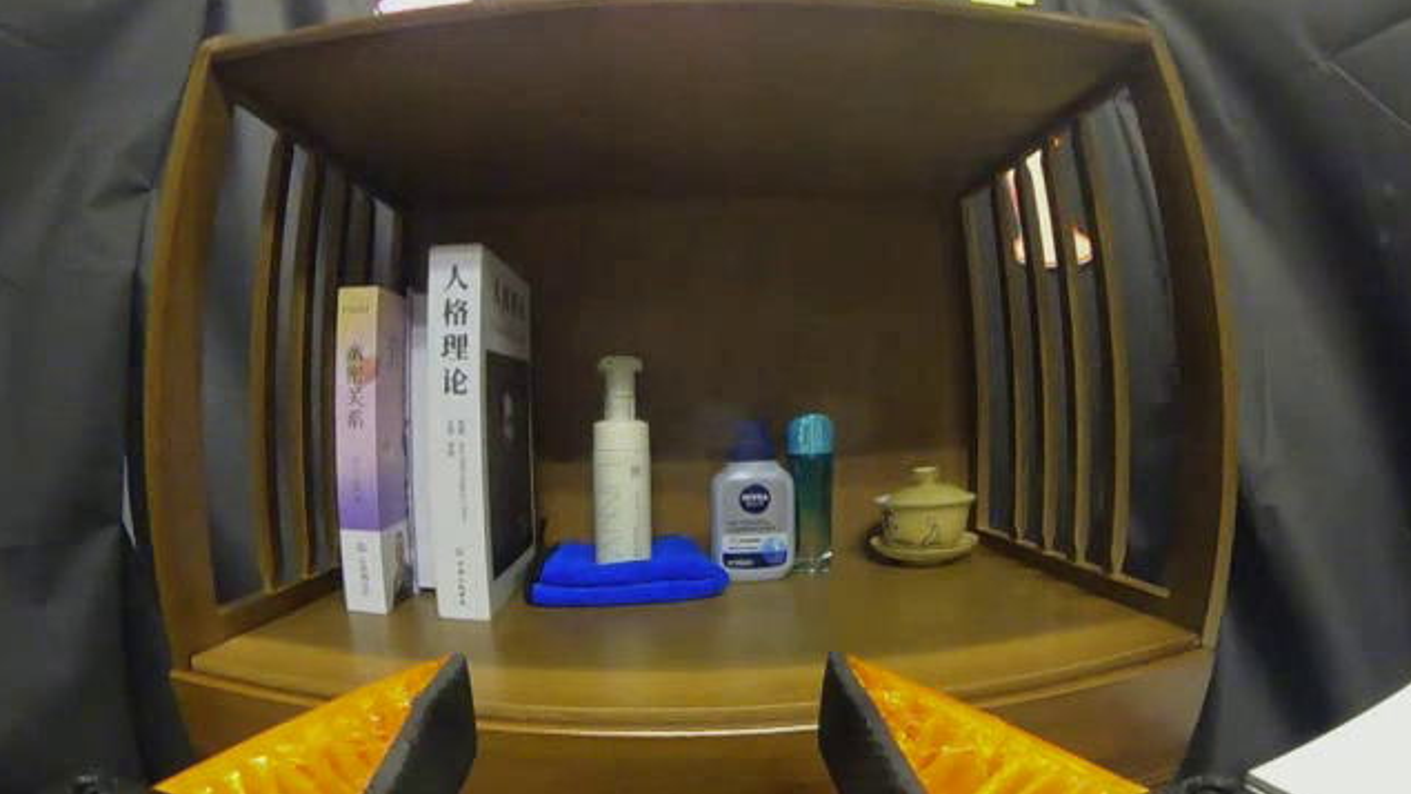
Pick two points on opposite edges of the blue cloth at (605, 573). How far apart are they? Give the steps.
True size ~ 12.2 cm
Endpoints: (537, 578), (719, 566)
Apparent size = sqrt((719 - 537)**2 + (578 - 566)**2) = 182 px
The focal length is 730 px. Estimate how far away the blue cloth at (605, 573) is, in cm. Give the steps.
Distance from the camera = focal length * true size / apparent size = 730 * 12.2 / 182 = 48.9 cm
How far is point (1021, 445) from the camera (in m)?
0.52
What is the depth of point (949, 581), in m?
0.47
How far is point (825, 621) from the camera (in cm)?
40.5
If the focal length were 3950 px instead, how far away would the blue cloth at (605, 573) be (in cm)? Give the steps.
Distance from the camera = focal length * true size / apparent size = 3950 * 12.2 / 182 = 264.8 cm
